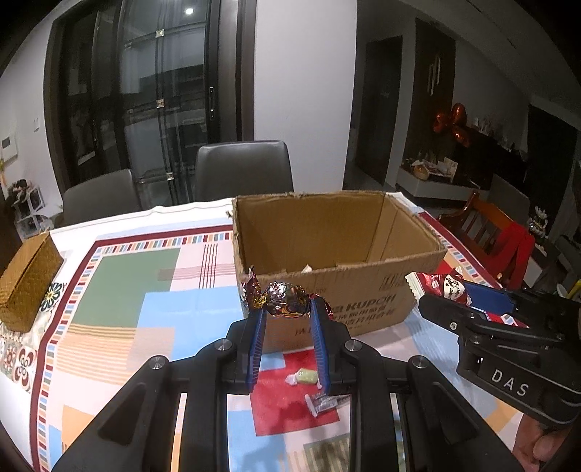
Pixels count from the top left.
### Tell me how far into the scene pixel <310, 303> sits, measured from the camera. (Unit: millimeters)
about 115 millimeters

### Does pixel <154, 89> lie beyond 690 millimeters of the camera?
yes

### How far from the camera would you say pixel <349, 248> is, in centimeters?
about 37.1 centimeters

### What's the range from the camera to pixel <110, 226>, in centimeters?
about 50.6 centimeters

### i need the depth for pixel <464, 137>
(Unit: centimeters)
about 169.4 centimeters

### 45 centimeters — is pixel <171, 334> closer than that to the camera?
yes

